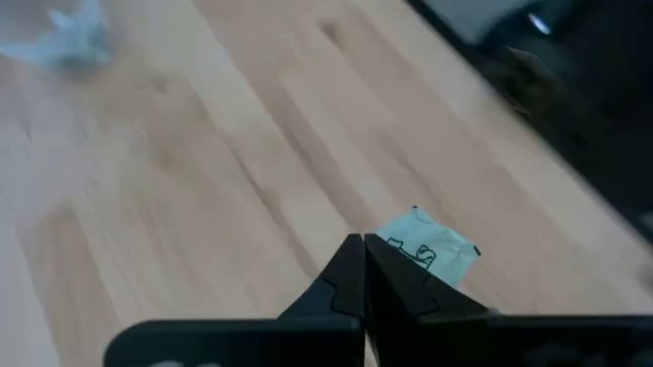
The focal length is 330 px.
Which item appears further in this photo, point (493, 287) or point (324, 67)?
point (324, 67)

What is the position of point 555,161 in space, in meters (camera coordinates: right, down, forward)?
(0.191, -0.021, 0.277)

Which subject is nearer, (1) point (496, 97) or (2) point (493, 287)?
(2) point (493, 287)

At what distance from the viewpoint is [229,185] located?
0.278 meters

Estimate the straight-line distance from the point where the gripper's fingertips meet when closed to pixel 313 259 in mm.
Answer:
153

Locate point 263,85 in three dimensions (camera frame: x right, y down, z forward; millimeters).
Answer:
(-62, -96, 310)

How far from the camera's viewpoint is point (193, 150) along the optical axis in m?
0.290

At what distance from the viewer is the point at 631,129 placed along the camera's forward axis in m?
0.282

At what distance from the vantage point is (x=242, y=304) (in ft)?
0.810

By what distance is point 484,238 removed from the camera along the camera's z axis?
0.845 feet

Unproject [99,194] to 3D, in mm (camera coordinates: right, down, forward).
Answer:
(-196, 6, 279)

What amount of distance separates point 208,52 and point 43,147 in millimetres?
172

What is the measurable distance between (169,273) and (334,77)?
0.220 m

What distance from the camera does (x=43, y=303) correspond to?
0.251 m

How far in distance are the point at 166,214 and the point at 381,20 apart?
0.897 feet

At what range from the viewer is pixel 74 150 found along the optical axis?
0.963 feet

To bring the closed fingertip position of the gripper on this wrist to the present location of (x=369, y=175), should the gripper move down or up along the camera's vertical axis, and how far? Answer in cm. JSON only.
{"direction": "up", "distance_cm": 2.8}

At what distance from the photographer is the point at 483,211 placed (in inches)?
10.42

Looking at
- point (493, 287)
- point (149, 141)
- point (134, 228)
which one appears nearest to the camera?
point (493, 287)

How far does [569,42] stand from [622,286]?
226 mm

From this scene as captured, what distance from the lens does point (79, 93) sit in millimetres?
313

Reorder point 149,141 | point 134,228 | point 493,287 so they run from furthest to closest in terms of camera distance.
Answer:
point 149,141, point 134,228, point 493,287

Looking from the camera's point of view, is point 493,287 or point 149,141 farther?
point 149,141

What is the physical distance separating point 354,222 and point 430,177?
0.243ft

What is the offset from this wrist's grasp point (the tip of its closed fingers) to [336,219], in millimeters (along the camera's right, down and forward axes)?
(-5, 7, 157)

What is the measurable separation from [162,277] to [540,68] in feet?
1.237

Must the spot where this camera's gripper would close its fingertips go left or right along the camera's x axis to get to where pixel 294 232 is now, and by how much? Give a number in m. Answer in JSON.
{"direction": "left", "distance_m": 0.038}
